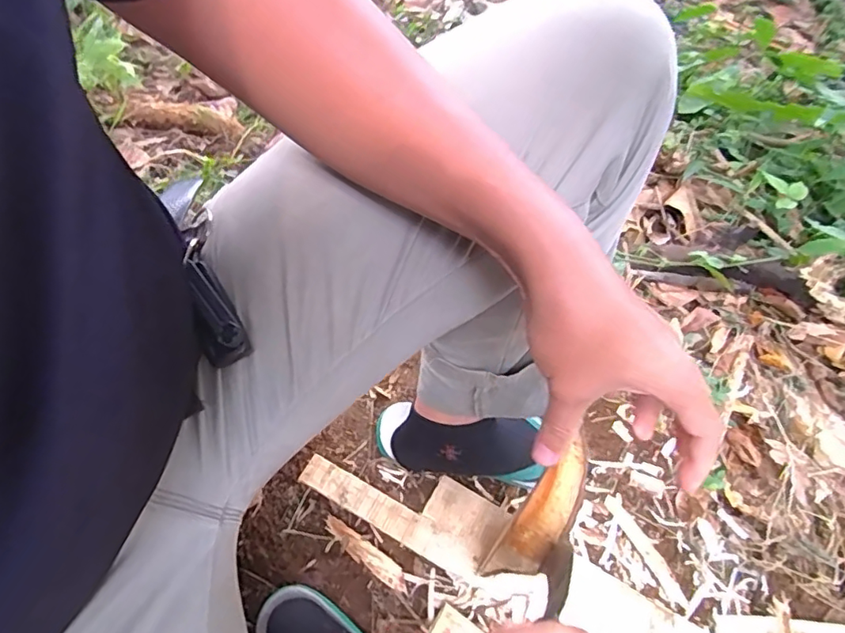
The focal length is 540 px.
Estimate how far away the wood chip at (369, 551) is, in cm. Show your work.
Edges: (325, 521), (406, 586)
True size ~ 11.7 cm
Apparent size = sqrt((406 - 325)**2 + (586 - 521)**2) = 104 px
Distance = focal length * true size / apparent size = 540 * 11.7 / 104 = 60.8 cm
